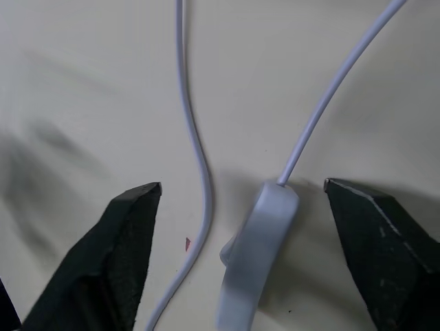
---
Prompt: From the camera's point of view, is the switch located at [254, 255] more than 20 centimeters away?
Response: Nope

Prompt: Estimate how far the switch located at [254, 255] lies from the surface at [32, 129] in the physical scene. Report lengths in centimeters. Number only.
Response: 25.7

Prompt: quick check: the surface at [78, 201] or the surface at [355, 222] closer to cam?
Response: surface at [355, 222]

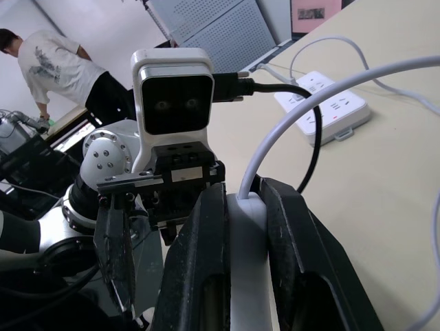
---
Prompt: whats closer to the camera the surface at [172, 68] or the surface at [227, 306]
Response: surface at [227, 306]

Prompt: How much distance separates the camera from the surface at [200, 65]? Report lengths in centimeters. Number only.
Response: 15.0

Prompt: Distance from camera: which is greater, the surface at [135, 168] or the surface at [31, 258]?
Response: surface at [31, 258]

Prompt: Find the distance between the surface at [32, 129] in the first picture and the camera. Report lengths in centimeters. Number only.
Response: 25.8

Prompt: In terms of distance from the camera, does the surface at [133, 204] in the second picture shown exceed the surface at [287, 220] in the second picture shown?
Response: Yep

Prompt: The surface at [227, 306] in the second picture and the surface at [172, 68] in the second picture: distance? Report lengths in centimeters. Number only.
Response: 12.0

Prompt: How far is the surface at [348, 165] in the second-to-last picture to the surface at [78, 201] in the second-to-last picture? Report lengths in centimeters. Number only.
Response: 18.9

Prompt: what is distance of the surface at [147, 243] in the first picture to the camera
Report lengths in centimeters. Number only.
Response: 8.6

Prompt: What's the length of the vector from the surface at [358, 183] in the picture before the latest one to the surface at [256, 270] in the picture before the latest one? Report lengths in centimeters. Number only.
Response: 5.0

